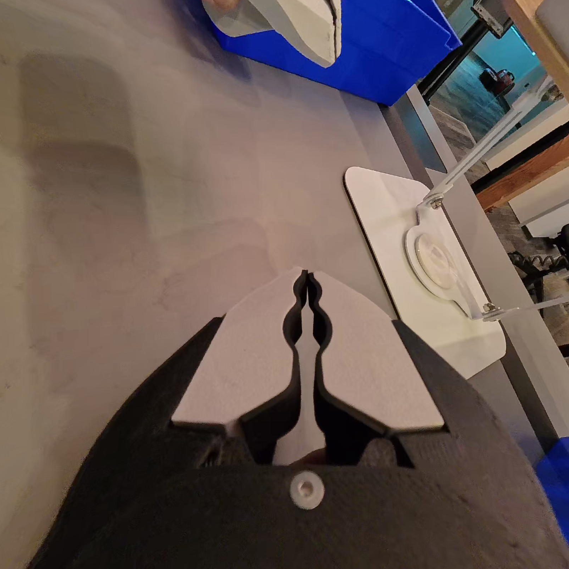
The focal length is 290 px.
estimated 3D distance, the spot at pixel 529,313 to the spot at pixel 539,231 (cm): 370.9
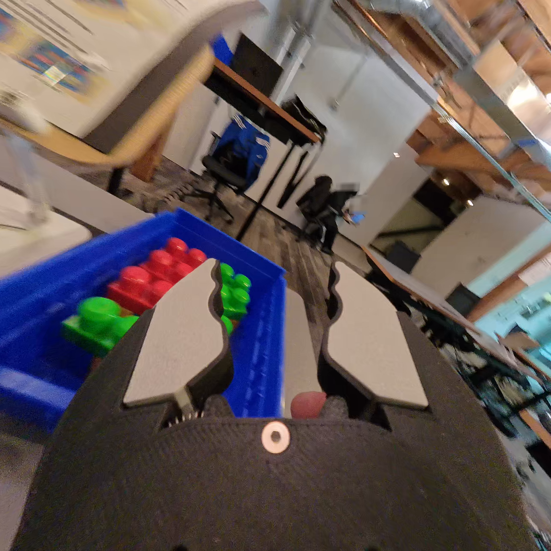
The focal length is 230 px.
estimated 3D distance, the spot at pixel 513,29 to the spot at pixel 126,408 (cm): 417.2
